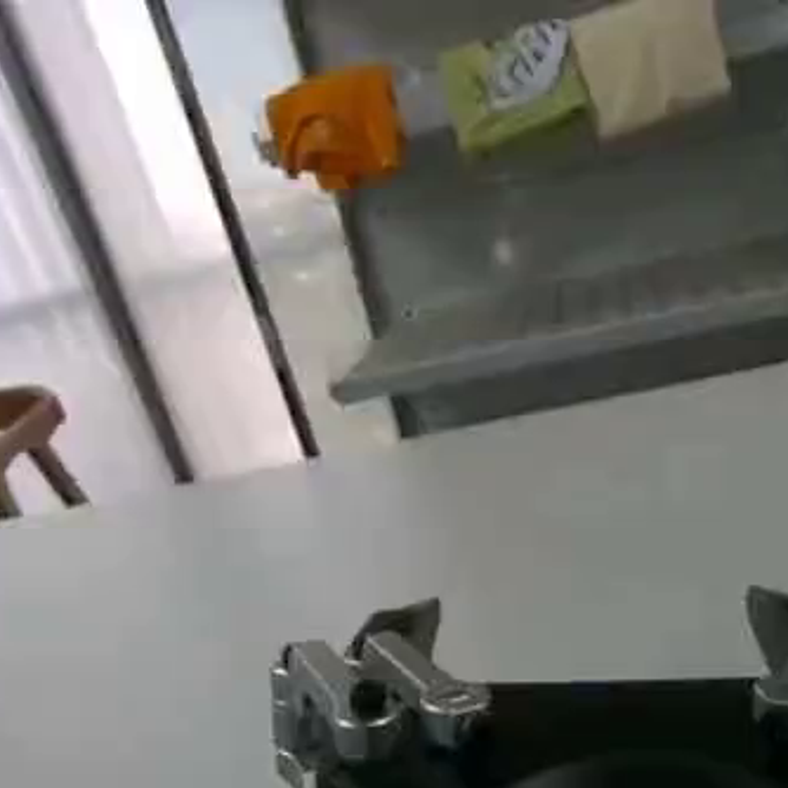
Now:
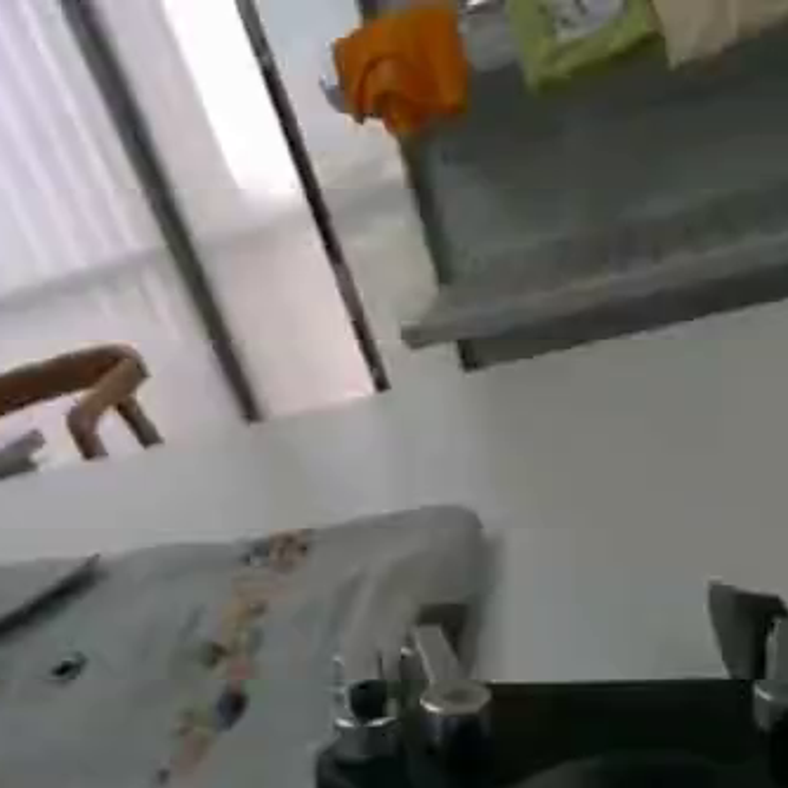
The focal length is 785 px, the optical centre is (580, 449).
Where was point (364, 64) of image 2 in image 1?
[297, 121]
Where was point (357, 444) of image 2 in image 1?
[266, 517]
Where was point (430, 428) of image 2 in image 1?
[341, 502]
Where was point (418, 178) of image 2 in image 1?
[354, 233]
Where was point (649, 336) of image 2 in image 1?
[567, 410]
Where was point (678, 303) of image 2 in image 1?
[610, 361]
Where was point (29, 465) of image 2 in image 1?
out of view
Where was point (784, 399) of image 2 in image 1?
[687, 487]
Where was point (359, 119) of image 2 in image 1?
[292, 174]
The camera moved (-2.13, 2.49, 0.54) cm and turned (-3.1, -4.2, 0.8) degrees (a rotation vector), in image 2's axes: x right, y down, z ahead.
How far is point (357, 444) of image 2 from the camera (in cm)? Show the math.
Same point in image 1: (266, 517)
Lens distortion: small
Without the rotation = (266, 517) rotated by (3.1, 4.2, -0.8) degrees = (333, 477)
Shift in y = 477 − 444 = 33 px
Pixels from centre = 477 − 449 = 28 px
Depth = (focal length × move down − pixels from centre × move ahead) / shift = (785 × 2.49 − 28 × 0.54) / 33 = (1954.65 − 15.12) / 33 = 1939.53 / 33 = 58.8 cm
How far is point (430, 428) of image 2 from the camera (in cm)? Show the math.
Same point in image 1: (341, 502)
Lens distortion: small
Without the rotation = (341, 502) rotated by (3.1, 4.2, -0.8) degrees = (404, 462)
Shift in y = 462 − 428 = 34 px
Pixels from centre = 462 − 449 = 13 px
Depth = (focal length × move down − pixels from centre × move ahead) / shift = (785 × 2.49 − 13 × 0.54) / 34 = (1954.65 − 7.02) / 34 = 1947.63 / 34 = 57.3 cm
